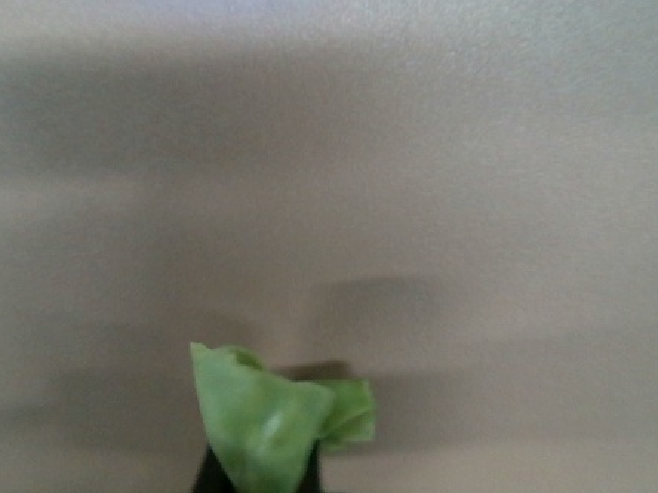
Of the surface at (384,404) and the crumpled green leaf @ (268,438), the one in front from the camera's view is the crumpled green leaf @ (268,438).
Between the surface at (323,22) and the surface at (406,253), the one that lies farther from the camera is the surface at (406,253).
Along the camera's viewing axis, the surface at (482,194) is 14.9 centimeters out.
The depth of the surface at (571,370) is 16.7 centimeters.
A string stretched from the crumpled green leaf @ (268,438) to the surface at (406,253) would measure 6.1 centimeters.
